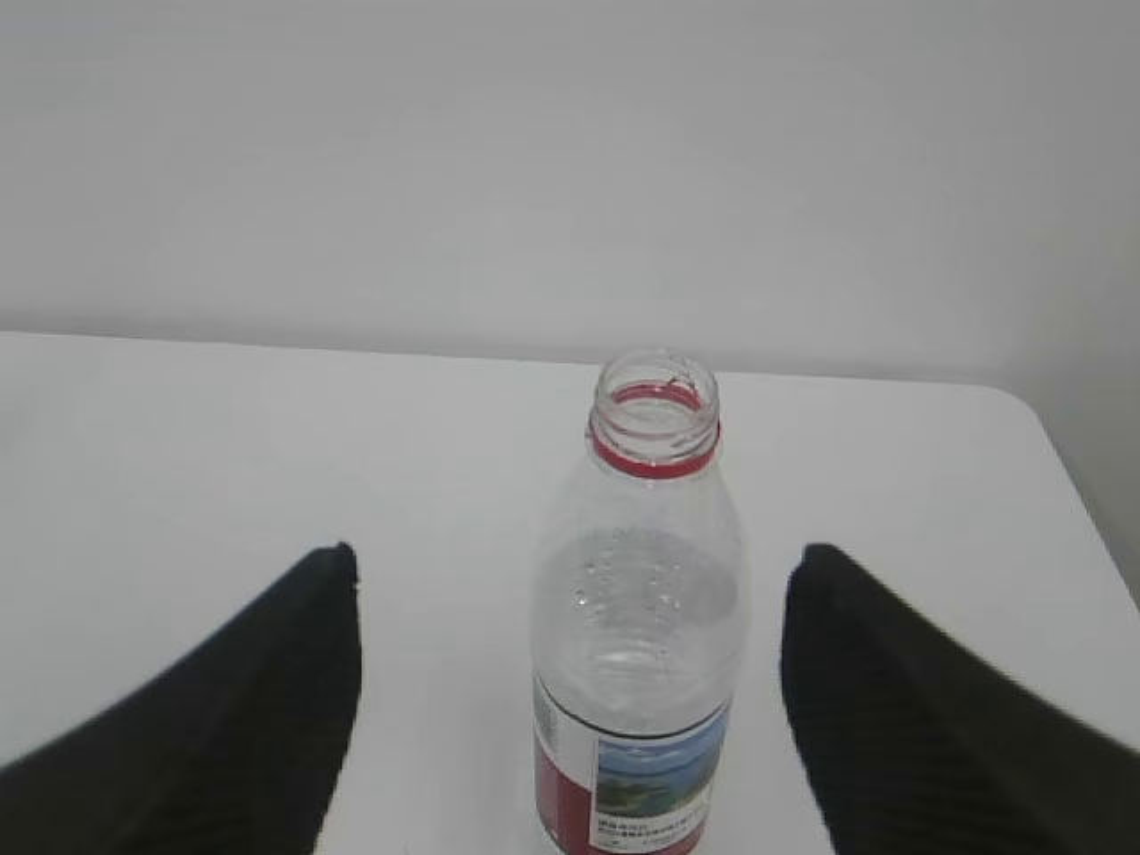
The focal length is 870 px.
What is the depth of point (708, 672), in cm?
23.6
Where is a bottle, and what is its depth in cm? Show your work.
Pixel: (638, 617)
Endpoints: (531, 602), (743, 602)
Size in the image = 743 - 531 = 212 px
Physical size ≈ 5.8 cm
Distance = focal length · physical size / size in the image = 870 · 5.8 / 212 = 23.8 cm
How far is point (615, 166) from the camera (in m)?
0.496
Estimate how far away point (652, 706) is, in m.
0.236
